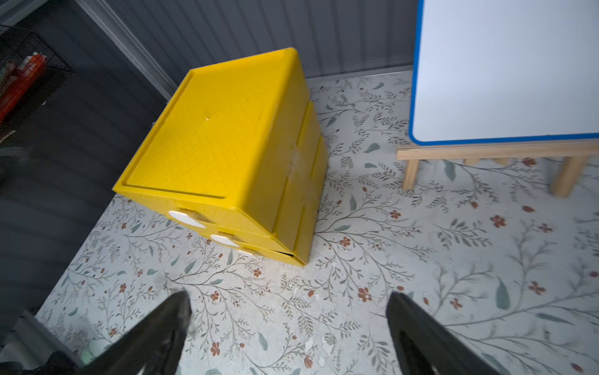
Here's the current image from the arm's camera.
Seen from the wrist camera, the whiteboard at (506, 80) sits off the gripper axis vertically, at 8.0 cm up.
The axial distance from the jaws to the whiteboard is 18.5 cm.
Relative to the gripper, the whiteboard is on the right.
